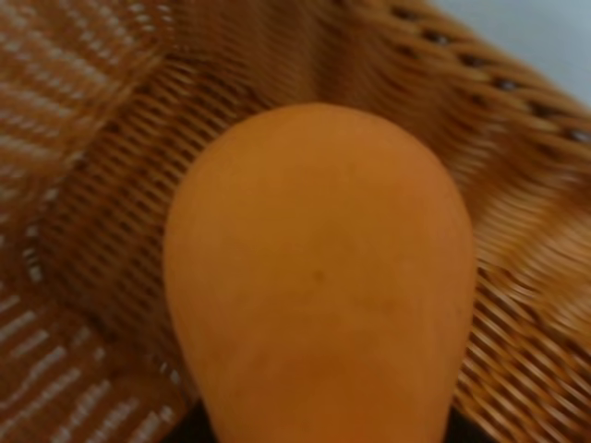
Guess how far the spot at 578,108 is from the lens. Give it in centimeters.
Roughly 15.3 centimeters.

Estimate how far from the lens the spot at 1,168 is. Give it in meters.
Roughly 0.229 meters.

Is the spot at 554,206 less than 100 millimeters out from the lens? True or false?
False.

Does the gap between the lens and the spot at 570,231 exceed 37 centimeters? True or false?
False.

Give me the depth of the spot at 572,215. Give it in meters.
Roughly 0.181 meters.

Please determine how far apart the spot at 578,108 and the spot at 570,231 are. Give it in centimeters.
Roughly 4.8 centimeters.

